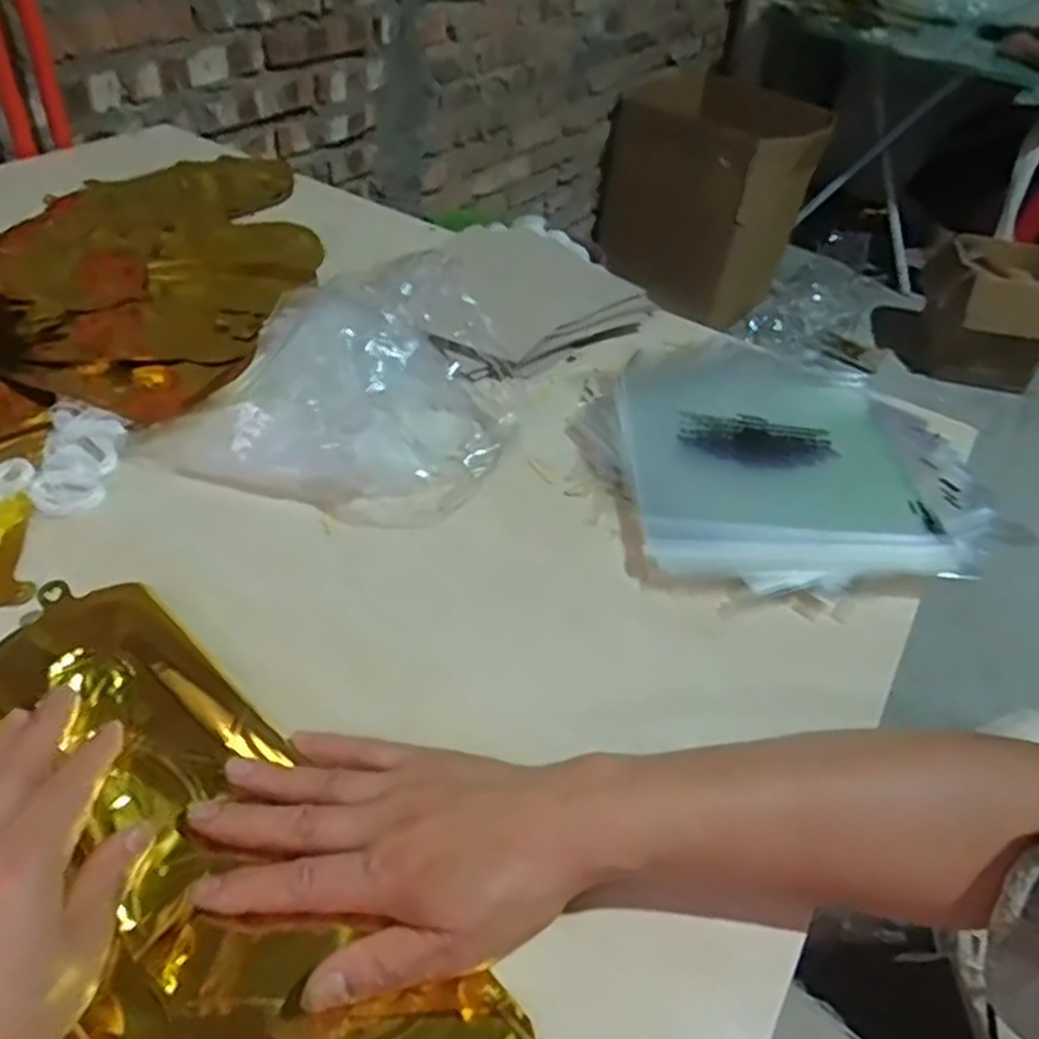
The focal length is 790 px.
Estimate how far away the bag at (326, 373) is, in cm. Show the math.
Opposite edges: (137, 438), (512, 438)
Physical size ≈ 27.0 cm
Size in the image = 512 - 137 = 375 px
Distance from the camera = focal length · physical size / size in the image = 790 · 27.0 / 375 = 56.9 cm
